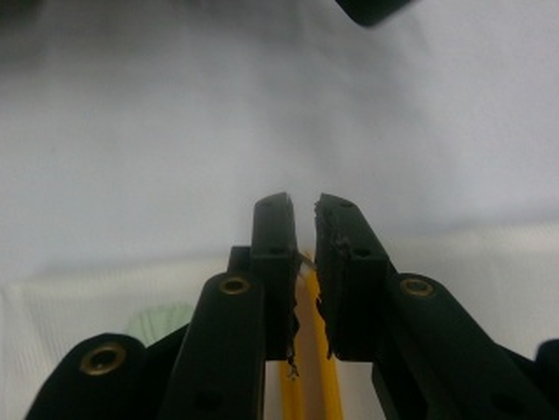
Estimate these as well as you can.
depth of the point at (208, 216) = 5.7 inches
depth at the point at (358, 137) = 6.4 inches
measured distance the point at (358, 137) to the point at (208, 216) = 2.8 inches
the point at (545, 219) distance to camera = 6.2 inches
the point at (287, 49) to the point at (186, 252) depth separation = 1.3 inches
camera-to-point at (369, 90) distance = 6.7 inches
the point at (81, 126) observed depth = 5.9 inches
